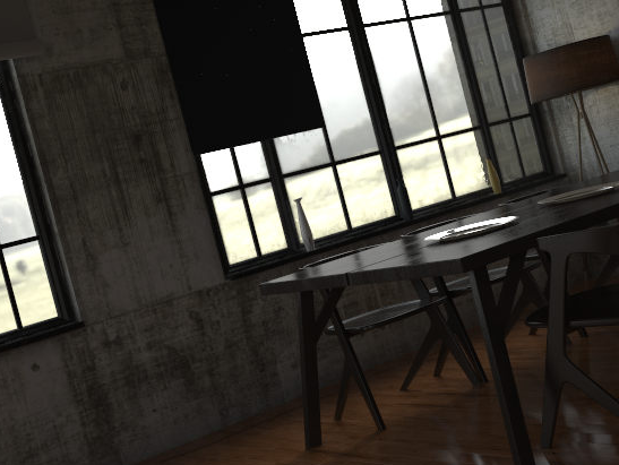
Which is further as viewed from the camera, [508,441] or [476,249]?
[508,441]

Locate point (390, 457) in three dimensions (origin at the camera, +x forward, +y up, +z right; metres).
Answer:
(5.28, -1.17, 0.42)

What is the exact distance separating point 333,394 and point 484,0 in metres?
4.06

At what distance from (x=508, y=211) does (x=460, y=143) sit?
2.34 m

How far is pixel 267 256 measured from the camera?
743cm

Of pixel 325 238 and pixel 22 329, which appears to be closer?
pixel 22 329

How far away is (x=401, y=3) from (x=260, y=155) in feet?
6.74

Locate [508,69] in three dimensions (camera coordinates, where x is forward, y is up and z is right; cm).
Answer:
(926, 148, 180)

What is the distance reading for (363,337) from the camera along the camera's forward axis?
777 centimetres

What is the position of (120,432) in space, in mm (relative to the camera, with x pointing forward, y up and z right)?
(6470, -1308, -1232)

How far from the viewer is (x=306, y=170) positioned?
7.75 m

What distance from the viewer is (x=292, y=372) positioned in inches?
289

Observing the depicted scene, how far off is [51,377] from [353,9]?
3.89 m

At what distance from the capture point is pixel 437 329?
6490mm

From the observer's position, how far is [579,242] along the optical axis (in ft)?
14.8

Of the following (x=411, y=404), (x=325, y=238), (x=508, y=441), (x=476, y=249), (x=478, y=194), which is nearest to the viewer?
(x=476, y=249)

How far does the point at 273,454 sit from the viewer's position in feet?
19.4

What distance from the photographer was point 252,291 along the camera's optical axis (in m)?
7.21

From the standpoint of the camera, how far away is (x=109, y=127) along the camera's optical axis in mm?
6676

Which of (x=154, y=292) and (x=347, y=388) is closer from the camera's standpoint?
(x=347, y=388)

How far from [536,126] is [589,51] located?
3.99 ft

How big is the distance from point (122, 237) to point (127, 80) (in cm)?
108

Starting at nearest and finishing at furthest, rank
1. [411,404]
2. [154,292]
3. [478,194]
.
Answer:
[411,404] < [154,292] < [478,194]
